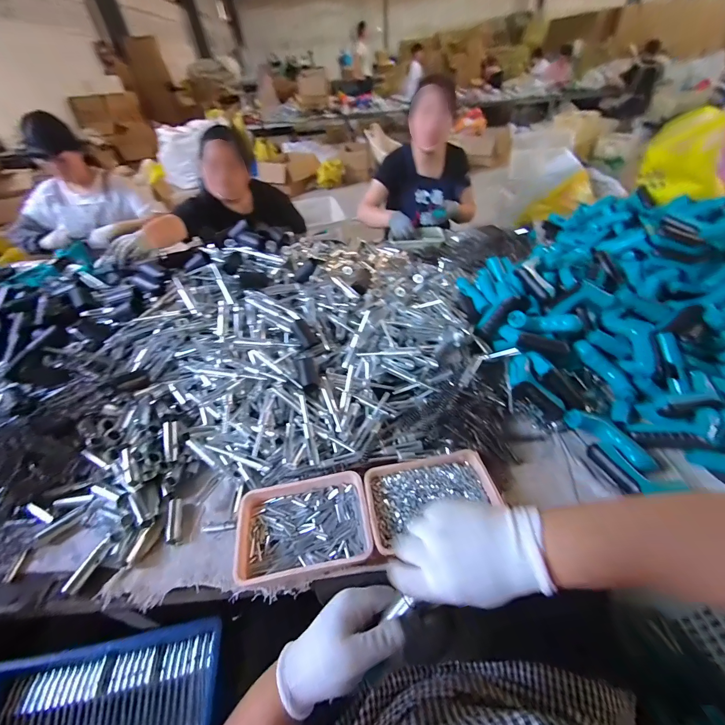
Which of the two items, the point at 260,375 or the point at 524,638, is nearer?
the point at 260,375

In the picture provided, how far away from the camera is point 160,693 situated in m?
0.574

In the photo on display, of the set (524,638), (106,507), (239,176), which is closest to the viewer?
(106,507)

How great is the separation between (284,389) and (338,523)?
10.49 inches

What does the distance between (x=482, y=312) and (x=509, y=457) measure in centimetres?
32.5

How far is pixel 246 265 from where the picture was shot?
2.566ft

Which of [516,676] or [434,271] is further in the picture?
[434,271]

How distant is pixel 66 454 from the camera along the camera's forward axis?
2.001ft

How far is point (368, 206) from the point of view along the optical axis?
5.001 ft

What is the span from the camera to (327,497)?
55.8 centimetres

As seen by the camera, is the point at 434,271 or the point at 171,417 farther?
the point at 434,271

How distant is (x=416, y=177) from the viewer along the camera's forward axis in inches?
58.04

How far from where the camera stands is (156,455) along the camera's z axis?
0.603 meters

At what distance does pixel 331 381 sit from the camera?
665 mm

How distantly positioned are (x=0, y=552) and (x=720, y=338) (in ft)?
4.549

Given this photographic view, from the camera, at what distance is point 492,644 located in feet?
2.624

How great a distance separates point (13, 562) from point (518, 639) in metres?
1.016

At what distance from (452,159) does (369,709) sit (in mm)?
1803

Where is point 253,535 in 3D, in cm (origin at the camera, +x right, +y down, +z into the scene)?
(-17.2, 27.2, 52.2)

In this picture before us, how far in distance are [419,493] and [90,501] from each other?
0.573m

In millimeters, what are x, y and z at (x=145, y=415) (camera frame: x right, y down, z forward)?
(-402, 97, 613)

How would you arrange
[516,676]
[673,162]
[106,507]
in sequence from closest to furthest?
[516,676] < [106,507] < [673,162]

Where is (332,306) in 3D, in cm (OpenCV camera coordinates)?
(-6.8, -12.7, 74.7)
